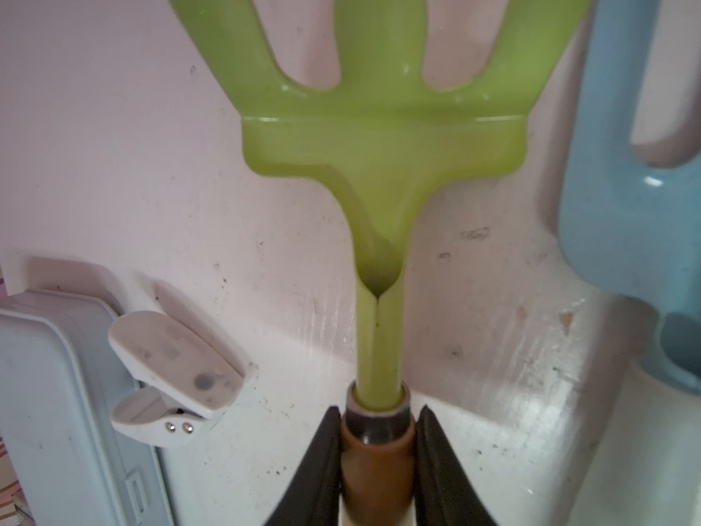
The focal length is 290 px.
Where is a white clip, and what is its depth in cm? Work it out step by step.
Location: (192, 380)
Opposite edges: (110, 345), (212, 426)
Apparent size = √((212 − 110)² + (426 − 345)²) = 130 px
Real size ≈ 5.2 cm
Depth = focal length × real size ÷ apparent size = 290 × 5.2 ÷ 130 = 11.6 cm
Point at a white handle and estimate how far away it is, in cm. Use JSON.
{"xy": [639, 488], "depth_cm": 7.3}
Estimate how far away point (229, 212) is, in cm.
11.6
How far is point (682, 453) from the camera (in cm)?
6.9
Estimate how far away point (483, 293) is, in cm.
9.2
